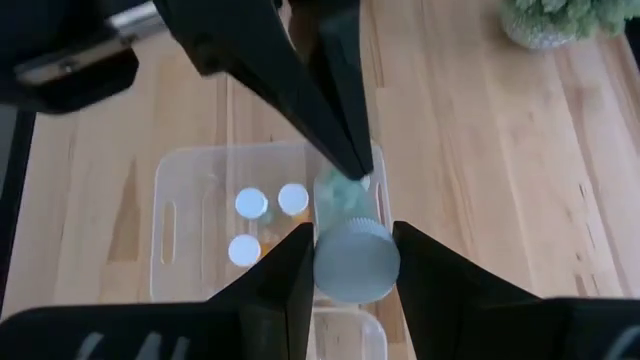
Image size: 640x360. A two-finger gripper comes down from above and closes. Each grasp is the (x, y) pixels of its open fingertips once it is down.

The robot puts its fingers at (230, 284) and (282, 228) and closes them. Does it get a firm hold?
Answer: Yes

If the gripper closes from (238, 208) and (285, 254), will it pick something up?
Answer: No

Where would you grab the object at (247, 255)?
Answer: [[245, 277], [256, 226]]

